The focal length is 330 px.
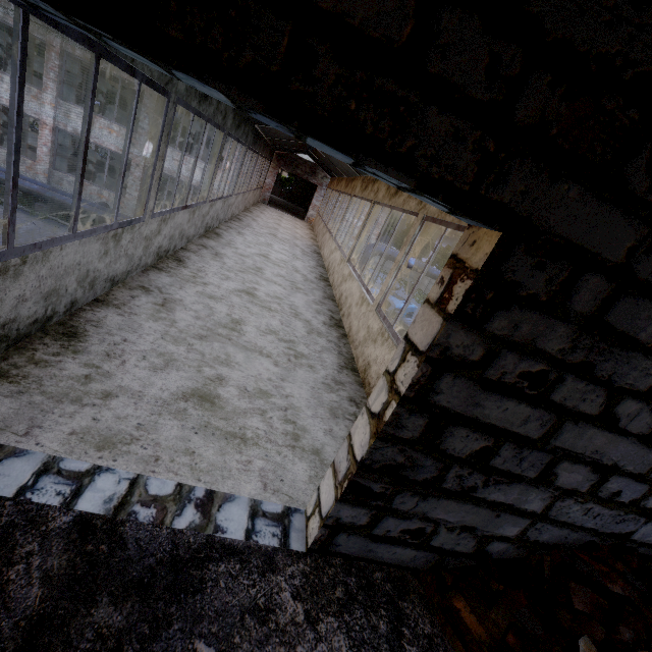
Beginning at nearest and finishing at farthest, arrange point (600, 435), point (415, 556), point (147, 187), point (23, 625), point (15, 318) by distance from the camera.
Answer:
point (23, 625) < point (600, 435) < point (415, 556) < point (15, 318) < point (147, 187)

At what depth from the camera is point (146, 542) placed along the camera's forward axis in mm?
1817

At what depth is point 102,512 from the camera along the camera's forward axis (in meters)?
1.86

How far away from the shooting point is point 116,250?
381cm

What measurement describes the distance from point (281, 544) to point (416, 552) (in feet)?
3.03

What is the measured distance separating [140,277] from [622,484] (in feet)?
17.9

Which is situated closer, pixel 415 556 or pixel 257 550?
pixel 257 550

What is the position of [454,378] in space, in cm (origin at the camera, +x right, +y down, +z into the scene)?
(66, 27, 166)

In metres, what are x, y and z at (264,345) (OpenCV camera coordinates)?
(-0.82, 0.26, 4.34)

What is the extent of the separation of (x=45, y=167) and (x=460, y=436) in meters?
24.1

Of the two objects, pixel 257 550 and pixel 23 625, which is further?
pixel 257 550

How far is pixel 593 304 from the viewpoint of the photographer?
1545mm

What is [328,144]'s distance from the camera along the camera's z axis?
118cm

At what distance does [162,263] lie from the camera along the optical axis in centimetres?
538

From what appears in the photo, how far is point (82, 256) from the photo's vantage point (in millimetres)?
3148

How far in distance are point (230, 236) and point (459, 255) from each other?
824 centimetres

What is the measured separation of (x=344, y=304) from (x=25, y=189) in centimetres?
1899

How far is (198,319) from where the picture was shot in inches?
167

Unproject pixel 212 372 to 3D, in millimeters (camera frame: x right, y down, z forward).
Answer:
(-1185, 483, 3400)

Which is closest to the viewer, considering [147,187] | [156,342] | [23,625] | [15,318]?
[23,625]

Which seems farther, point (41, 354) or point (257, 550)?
point (41, 354)

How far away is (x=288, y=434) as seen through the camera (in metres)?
3.05

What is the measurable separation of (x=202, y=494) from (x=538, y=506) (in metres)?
2.22
